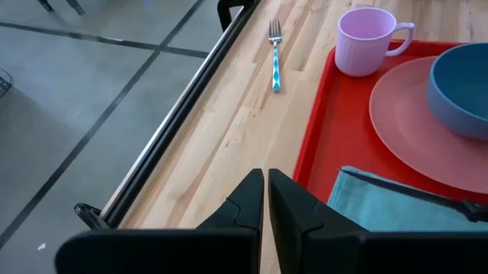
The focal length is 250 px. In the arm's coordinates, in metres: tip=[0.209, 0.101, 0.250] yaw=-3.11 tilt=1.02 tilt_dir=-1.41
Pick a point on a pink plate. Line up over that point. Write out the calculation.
Pink plate: at (446, 156)
Spot straight below the gripper: below the image
Error right in the image ~ 0.229 m
Error up in the image ~ 0.140 m
Image right, in the arm's axes = (cos(yaw), sin(yaw)) = (cos(-3.11), sin(-3.11)) = (-1.000, -0.032)
Image up, in the arm's axes = (-sin(yaw), cos(yaw)) = (0.032, -1.000)
Move = error right * image right + error up * image up = 0.229 * (-1.000, -0.032) + 0.140 * (0.032, -1.000) = (-0.225, -0.147) m
New position = tip + move = (0.209, 0.101) + (-0.225, -0.147) = (-0.016, -0.046) m
Distance to move = sqrt((-0.225)**2 + (-0.147)**2) = 0.269 m
Already lined up (within 0.02 m)? 0.269 >= 0.02, so no
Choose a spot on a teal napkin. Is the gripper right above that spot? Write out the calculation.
Teal napkin: at (382, 209)
Spot straight below the gripper: below the image
Error right in the image ~ 0.120 m
Error up in the image ~ 0.071 m
Image right, in the arm's axes = (cos(yaw), sin(yaw)) = (cos(-3.11), sin(-3.11)) = (-1.000, -0.032)
Image up, in the arm's axes = (-sin(yaw), cos(yaw)) = (0.032, -1.000)
Move = error right * image right + error up * image up = 0.120 * (-1.000, -0.032) + 0.071 * (0.032, -1.000) = (-0.118, -0.075) m
New position = tip + move = (0.209, 0.101) + (-0.118, -0.075) = (0.091, 0.026) m
Distance to move = sqrt((-0.118)**2 + (-0.075)**2) = 0.140 m
Lined up (within 0.02 m)? 0.140 >= 0.02, so no
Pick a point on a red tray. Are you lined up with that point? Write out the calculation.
Red tray: at (341, 144)
Spot straight below the gripper: below the image
Error right in the image ~ 0.093 m
Error up in the image ~ 0.181 m
Image right, in the arm's axes = (cos(yaw), sin(yaw)) = (cos(-3.11), sin(-3.11)) = (-1.000, -0.032)
Image up, in the arm's axes = (-sin(yaw), cos(yaw)) = (0.032, -1.000)
Move = error right * image right + error up * image up = 0.093 * (-1.000, -0.032) + 0.181 * (0.032, -1.000) = (-0.087, -0.184) m
New position = tip + move = (0.209, 0.101) + (-0.087, -0.184) = (0.122, -0.083) m
Distance to move = sqrt((-0.087)**2 + (-0.184)**2) = 0.204 m
Lined up (within 0.02 m)? 0.204 >= 0.02, so no
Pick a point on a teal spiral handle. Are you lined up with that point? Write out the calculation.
Teal spiral handle: at (277, 83)
Spot straight below the gripper: below the image
Error right in the image ~ 0.005 m
Error up in the image ~ 0.327 m
Image right, in the arm's axes = (cos(yaw), sin(yaw)) = (cos(-3.11), sin(-3.11)) = (-1.000, -0.032)
Image up, in the arm's axes = (-sin(yaw), cos(yaw)) = (0.032, -1.000)
Move = error right * image right + error up * image up = 0.005 * (-1.000, -0.032) + 0.327 * (0.032, -1.000) = (0.005, -0.327) m
New position = tip + move = (0.209, 0.101) + (0.005, -0.327) = (0.214, -0.226) m
Distance to move = sqrt(0.005**2 + (-0.327)**2) = 0.327 m
Lined up (within 0.02 m)? 0.327 >= 0.02, so no
